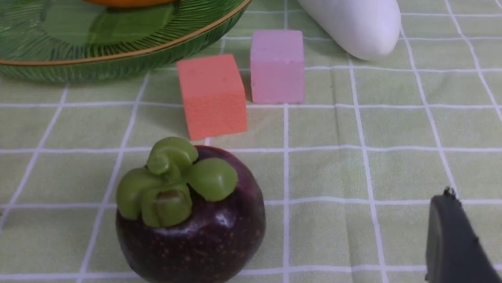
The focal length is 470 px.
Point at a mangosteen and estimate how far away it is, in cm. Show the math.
Position in the image: (190, 218)
Edge pixels: (116, 213), (265, 213)
Size in pixels = 265 - 116 = 149 px
Physical size ≈ 6.3 cm
Distance = focal length · physical size / size in pixels = 470 · 6.3 / 149 = 19.9 cm
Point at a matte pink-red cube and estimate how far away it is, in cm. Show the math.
Position in the image: (277, 45)
Edge pixels: (277, 29), (277, 103)
Size in pixels = 103 - 29 = 74 px
Physical size ≈ 4.8 cm
Distance = focal length · physical size / size in pixels = 470 · 4.8 / 74 = 30.5 cm
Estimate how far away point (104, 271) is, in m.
0.225
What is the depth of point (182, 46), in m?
0.306
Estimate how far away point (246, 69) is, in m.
0.337
